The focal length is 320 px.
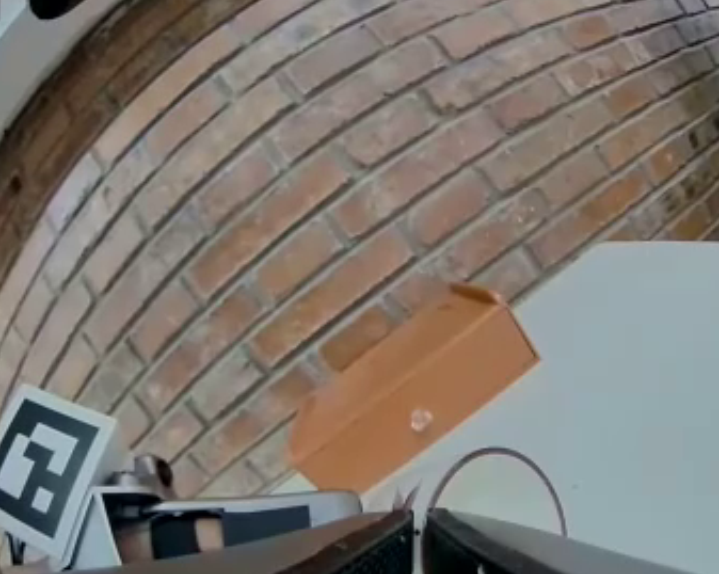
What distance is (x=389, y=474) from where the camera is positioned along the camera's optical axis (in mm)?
264

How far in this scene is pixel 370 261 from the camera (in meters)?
0.40

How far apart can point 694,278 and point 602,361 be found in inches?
4.75

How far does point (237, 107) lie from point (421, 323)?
347mm

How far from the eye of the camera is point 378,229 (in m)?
0.40

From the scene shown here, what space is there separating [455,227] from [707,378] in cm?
31.3

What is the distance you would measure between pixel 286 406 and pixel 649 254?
47.7cm

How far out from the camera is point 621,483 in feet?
0.37

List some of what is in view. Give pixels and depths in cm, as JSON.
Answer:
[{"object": "orange box", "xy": [417, 389], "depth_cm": 26.0}, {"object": "brick wall", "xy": [361, 133], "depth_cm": 38.9}]

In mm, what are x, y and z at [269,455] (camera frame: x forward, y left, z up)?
(415, 134, -232)

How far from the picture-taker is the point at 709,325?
0.14 m

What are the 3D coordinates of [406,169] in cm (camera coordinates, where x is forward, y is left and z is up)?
(39.1, -5.4, 14.4)

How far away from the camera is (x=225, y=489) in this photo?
0.42 m

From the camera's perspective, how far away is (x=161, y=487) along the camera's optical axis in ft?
0.45

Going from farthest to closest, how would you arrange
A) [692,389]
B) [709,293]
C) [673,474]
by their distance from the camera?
1. [709,293]
2. [692,389]
3. [673,474]

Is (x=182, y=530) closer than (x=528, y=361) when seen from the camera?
Yes

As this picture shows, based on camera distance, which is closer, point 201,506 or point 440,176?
point 201,506

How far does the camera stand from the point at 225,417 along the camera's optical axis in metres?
0.41
